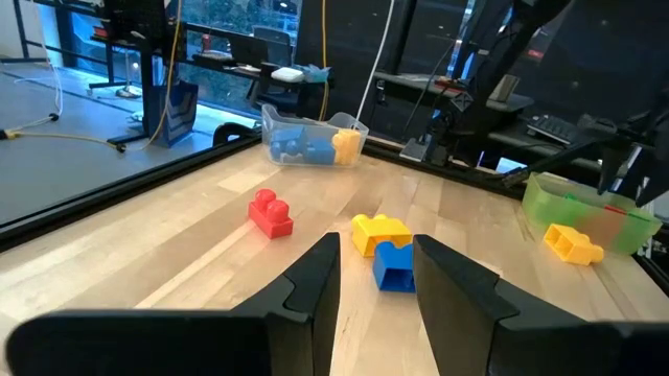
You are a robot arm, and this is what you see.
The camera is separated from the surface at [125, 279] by 12.2 inches.
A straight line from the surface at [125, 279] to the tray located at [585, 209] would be 25.7 inches long.
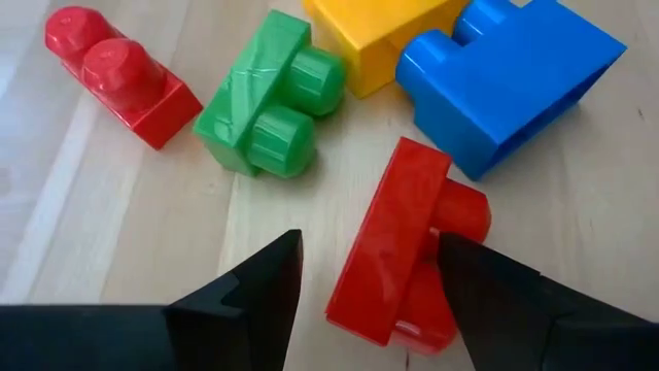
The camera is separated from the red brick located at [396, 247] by 3.7 inches.
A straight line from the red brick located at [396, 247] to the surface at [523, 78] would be 2.7 inches long.
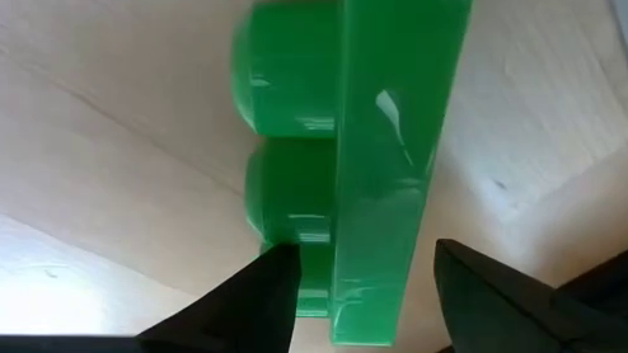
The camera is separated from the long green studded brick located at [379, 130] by 3.1 inches.
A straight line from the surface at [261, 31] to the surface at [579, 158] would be 4.2 inches long.
